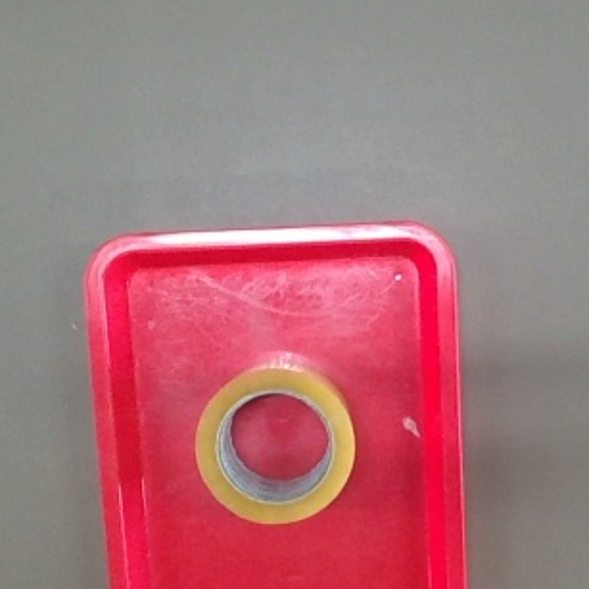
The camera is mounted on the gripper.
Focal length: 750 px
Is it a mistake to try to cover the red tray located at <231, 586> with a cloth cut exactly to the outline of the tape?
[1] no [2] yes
[2]

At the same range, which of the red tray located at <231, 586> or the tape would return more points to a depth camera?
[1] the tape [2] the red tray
[2]

